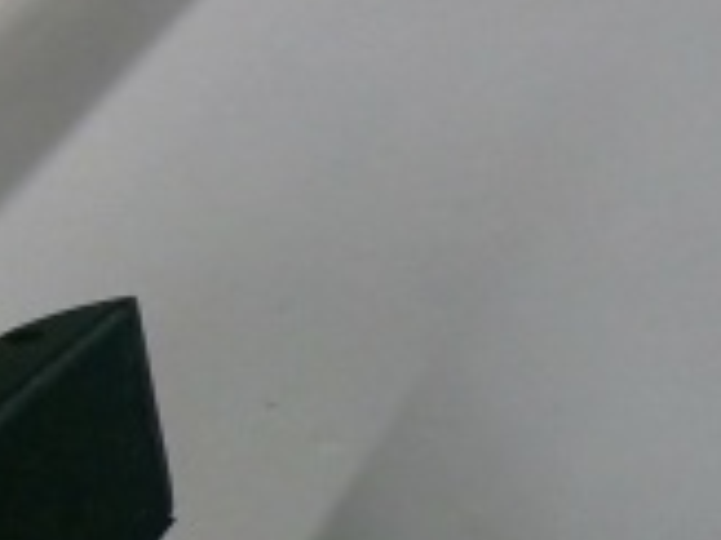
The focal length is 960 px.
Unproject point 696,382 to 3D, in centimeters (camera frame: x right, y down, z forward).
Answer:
(4.3, 1.4, 11.9)

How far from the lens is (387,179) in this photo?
0.492 feet

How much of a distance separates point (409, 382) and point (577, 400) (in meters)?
0.023

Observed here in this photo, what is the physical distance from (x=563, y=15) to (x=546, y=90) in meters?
0.016

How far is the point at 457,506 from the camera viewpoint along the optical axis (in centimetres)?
11.9

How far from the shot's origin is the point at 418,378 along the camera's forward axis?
13.0cm

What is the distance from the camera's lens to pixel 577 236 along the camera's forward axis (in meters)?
0.135

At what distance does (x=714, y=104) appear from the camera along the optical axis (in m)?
0.141

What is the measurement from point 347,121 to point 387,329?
0.039 m

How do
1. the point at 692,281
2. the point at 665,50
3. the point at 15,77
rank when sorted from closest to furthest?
the point at 692,281, the point at 665,50, the point at 15,77

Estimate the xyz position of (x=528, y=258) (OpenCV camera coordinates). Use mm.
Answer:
(24, -2, 136)

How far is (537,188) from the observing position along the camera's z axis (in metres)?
0.142

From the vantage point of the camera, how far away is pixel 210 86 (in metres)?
0.170

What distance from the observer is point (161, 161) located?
0.538 ft

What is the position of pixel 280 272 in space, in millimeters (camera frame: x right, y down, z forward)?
(-11, 1, 146)

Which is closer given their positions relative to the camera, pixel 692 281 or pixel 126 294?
pixel 692 281

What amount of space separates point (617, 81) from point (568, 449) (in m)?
0.061

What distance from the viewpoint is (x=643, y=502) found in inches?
4.43

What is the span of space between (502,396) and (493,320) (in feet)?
0.038

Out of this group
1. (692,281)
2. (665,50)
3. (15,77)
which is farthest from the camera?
(15,77)

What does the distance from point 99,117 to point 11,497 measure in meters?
0.106

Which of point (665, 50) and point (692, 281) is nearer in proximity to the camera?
point (692, 281)
